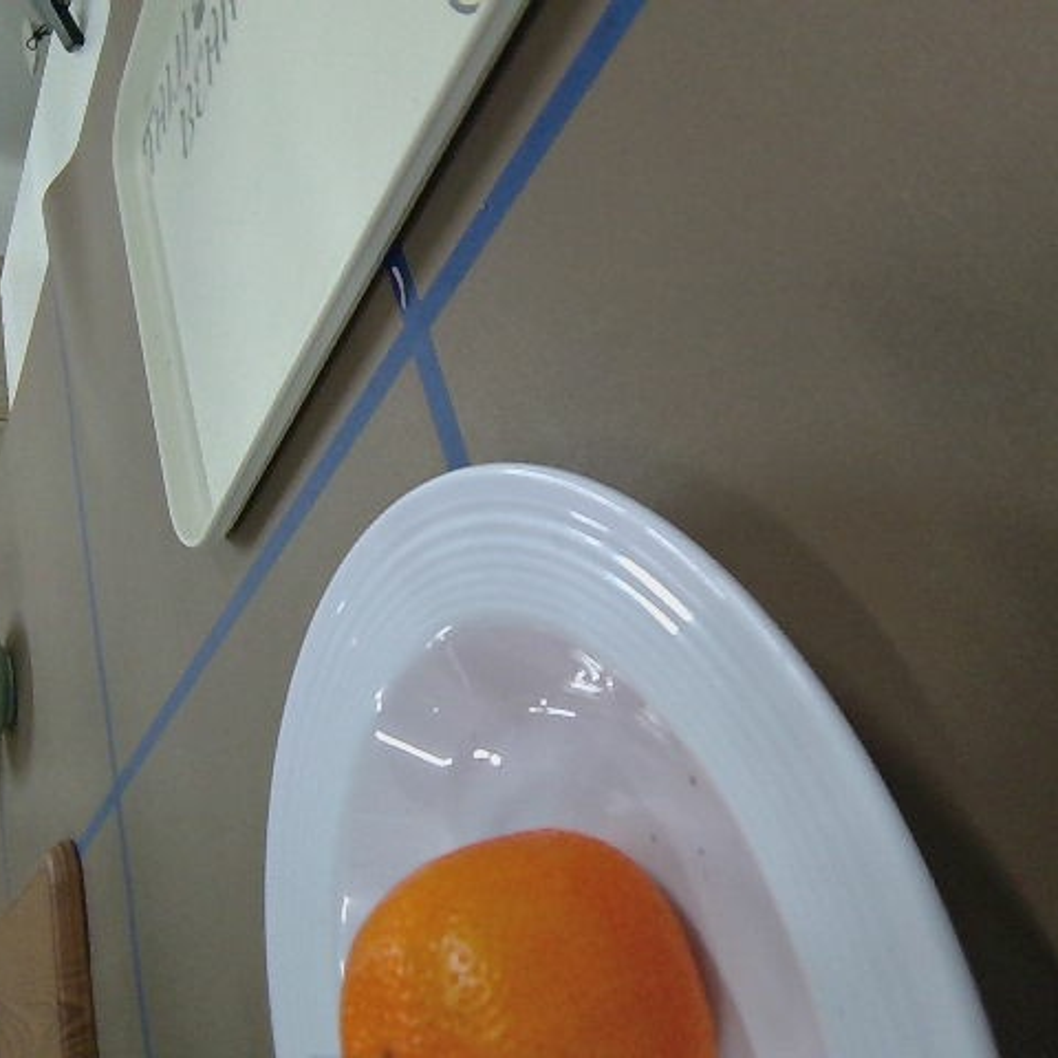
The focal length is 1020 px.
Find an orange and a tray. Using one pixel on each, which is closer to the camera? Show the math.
Orange: at (532, 951), depth ≈ 16.9 cm
Tray: at (281, 199), depth ≈ 37.1 cm
Comparison: 16.9 < 37.1
Closer to the camera: orange
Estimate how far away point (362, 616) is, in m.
0.244
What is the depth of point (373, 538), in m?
0.233
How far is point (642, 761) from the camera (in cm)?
19.3
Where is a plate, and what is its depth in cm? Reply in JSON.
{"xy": [523, 519], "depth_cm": 18.8}
